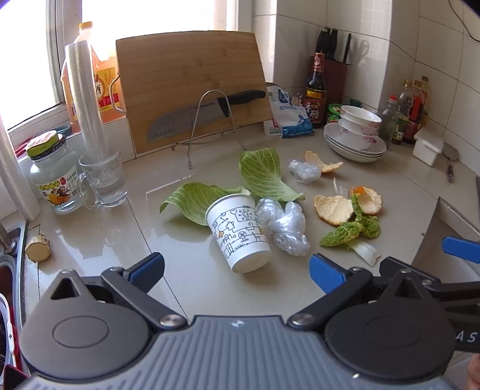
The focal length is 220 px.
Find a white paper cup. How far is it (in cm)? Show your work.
Location: (232, 220)
Opposite edges: (224, 196), (252, 270)
Size in pixels = √((252 − 224)² + (270 − 196)²) = 79 px
Actual size ≈ 9.8 cm
Depth = focal length × actual size ÷ size in pixels = 220 × 9.8 ÷ 79 = 27.3 cm
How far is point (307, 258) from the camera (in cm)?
29.2
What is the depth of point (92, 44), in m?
0.300
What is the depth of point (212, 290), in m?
0.256
